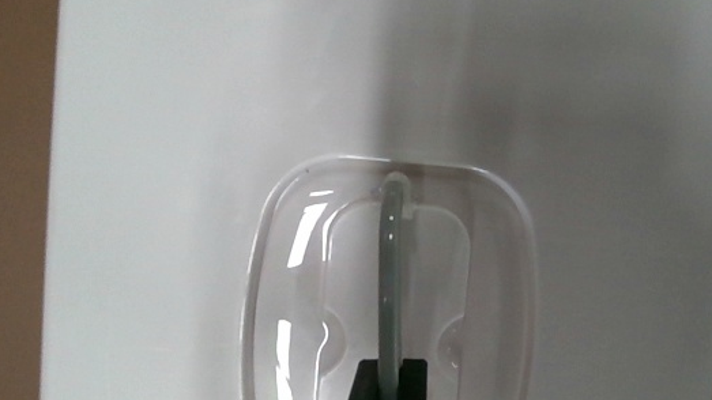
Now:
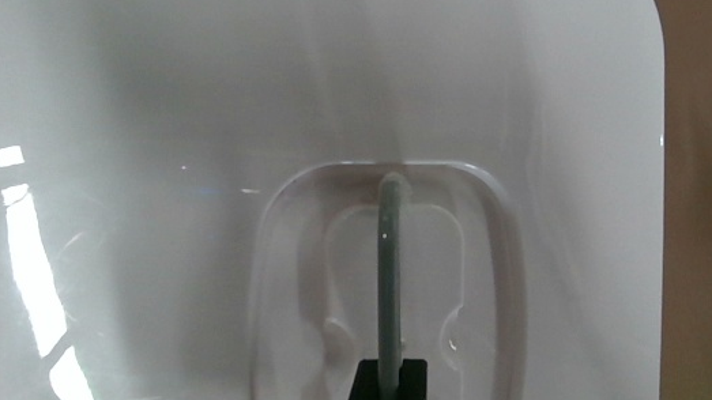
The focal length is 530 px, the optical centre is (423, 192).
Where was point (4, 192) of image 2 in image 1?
out of view
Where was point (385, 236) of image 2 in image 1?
moved
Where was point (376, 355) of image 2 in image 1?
moved
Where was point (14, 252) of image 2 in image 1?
out of view
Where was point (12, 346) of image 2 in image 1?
out of view
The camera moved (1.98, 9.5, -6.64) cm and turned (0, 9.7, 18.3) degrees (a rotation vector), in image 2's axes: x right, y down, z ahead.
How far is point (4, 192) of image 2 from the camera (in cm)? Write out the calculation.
Same point in image 1: out of view, so can't triangulate
Depth ≈ 15.6 cm
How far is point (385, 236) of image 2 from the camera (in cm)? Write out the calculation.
Same point in image 1: it moved, so can't triangulate
Depth ≈ 17.3 cm
